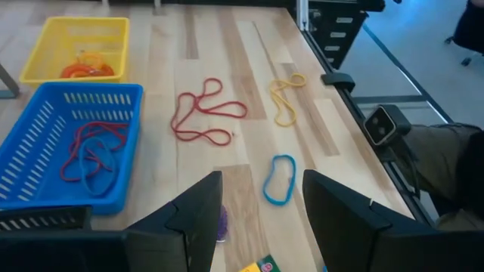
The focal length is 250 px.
Q1. If this image were split down the middle into two tiles, which tile would hold the blue basket at [68, 105], right or left?
A1. Left

Q2. The yellow basket at [72, 34] would linger in the frame longest under a pan in which direction, left or right?
A2. Left

Q3. If a crop mistakenly cut the yellow basket at [72, 34] out of the photo, which half was kept, left or right?
A3. Right

